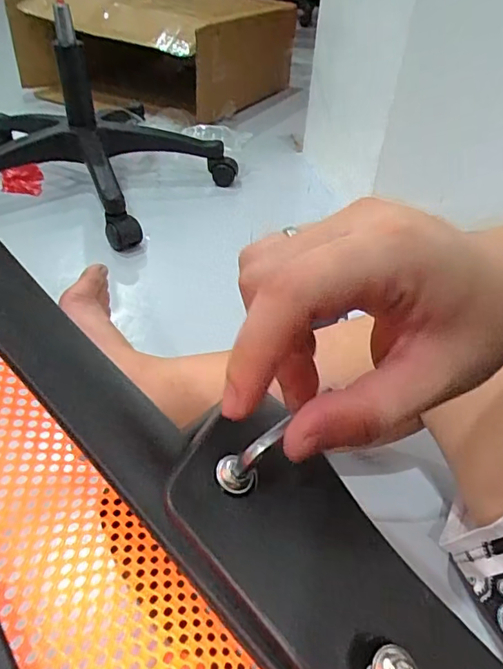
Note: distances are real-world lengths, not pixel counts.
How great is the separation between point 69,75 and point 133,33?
484mm

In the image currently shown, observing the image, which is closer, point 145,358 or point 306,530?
point 306,530

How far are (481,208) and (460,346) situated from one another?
34.34 inches

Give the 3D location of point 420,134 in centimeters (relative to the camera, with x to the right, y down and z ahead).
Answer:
(25.1, -29.8, 71.4)

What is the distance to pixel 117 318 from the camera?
2.155ft

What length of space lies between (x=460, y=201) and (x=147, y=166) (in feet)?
2.12

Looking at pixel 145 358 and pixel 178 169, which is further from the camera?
pixel 178 169

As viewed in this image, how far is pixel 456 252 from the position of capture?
0.14m

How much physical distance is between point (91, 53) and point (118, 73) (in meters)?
0.09

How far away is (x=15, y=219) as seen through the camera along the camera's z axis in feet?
2.81

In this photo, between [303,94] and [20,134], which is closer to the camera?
[20,134]

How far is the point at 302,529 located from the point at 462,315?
0.271 feet

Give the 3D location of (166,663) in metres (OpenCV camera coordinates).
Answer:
(-0.022, 0.087, 0.129)

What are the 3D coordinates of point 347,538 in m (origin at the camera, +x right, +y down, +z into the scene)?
(0.030, 0.064, 0.152)

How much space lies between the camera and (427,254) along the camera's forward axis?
0.450 ft

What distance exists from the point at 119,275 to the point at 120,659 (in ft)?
2.19

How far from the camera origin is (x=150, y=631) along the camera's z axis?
0.448 feet

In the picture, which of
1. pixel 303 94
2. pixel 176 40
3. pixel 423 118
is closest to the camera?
pixel 423 118

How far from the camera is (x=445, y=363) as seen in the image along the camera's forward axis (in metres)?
0.15

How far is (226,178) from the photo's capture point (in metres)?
1.00

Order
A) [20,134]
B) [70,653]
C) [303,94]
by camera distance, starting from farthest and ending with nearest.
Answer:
1. [303,94]
2. [20,134]
3. [70,653]

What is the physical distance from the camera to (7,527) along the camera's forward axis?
0.15 meters

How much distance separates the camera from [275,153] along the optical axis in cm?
112.3
